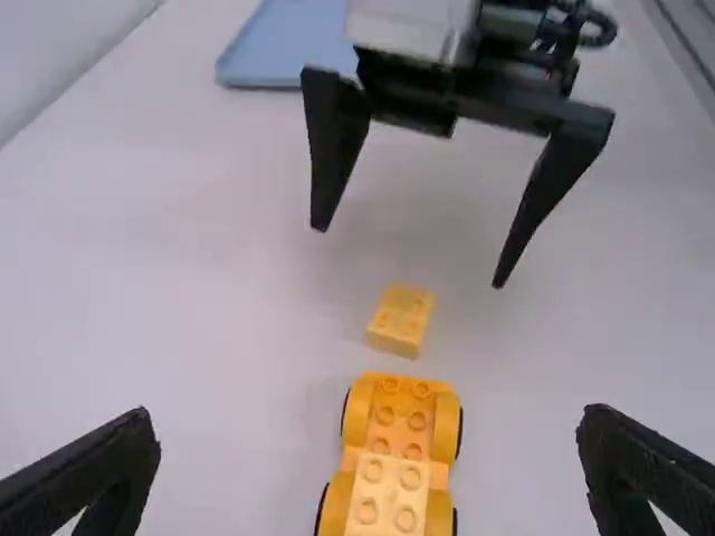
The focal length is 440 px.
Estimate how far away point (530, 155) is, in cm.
38.3
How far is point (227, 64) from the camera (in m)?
0.49
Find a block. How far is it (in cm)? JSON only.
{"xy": [398, 326], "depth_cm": 25.6}
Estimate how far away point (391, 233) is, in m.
0.33
